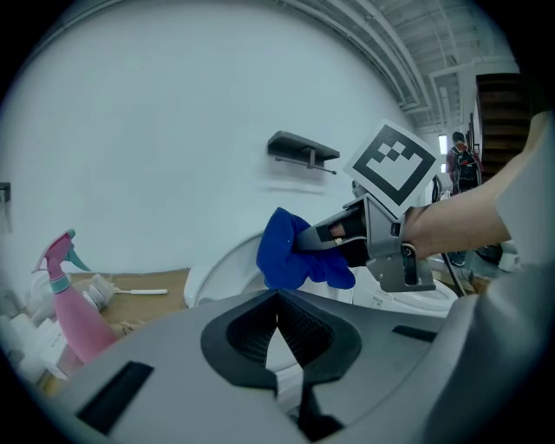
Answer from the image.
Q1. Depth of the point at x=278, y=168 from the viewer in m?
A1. Approximately 0.485m

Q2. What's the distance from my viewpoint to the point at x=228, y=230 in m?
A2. Approximately 0.432m

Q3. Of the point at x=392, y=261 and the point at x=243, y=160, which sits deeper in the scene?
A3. The point at x=243, y=160

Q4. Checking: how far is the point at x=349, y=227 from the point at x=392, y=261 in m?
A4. Approximately 0.056m

